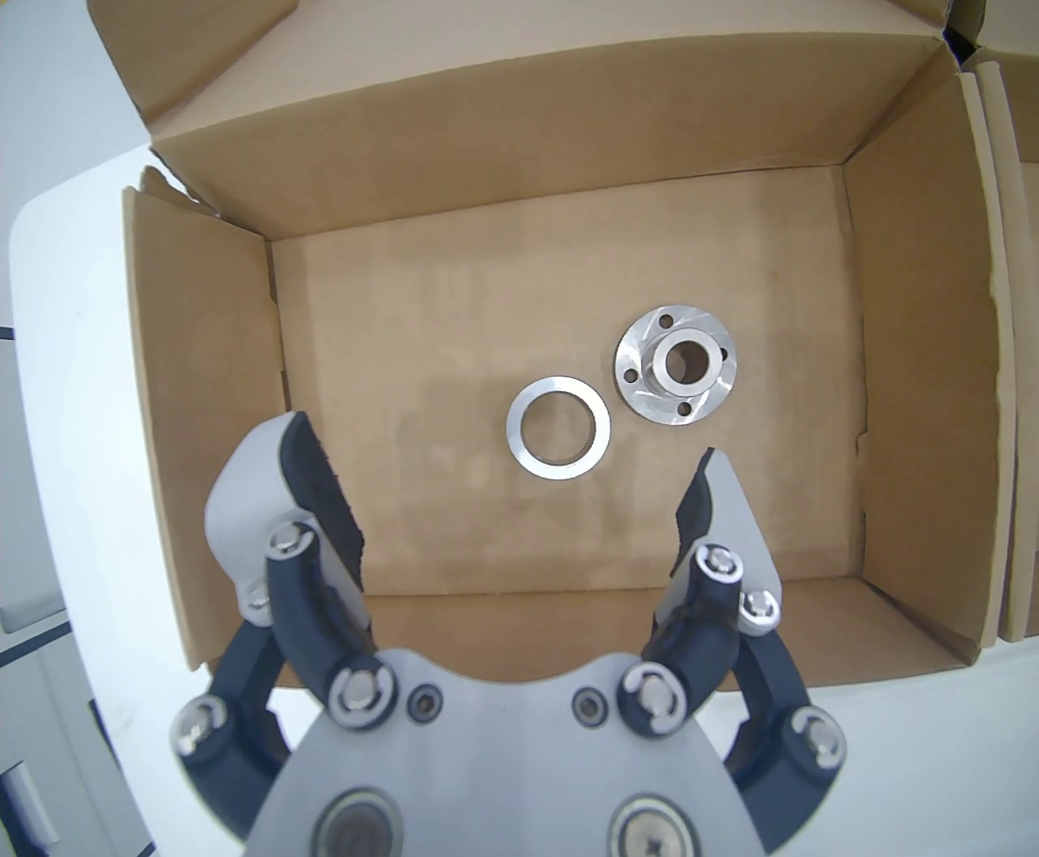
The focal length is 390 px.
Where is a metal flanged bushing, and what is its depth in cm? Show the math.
Pixel: (683, 388)
Edge pixels: (632, 408), (718, 321)
Apparent size = sqrt((718 - 632)^2 + (408 - 321)^2) = 122 px
True size: about 5.6 cm
Depth = focal length * true size / apparent size = 390 * 5.6 / 122 = 17.9 cm
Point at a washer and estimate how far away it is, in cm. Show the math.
Pixel: (575, 388)
Edge pixels: (552, 376), (564, 479)
Apparent size = sqrt((564 - 552)^2 + (479 - 376)^2) = 104 px
True size: about 4.8 cm
Depth = focal length * true size / apparent size = 390 * 4.8 / 104 = 18.0 cm
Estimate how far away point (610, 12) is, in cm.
13.3
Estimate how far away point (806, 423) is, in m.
0.181
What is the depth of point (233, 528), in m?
0.076
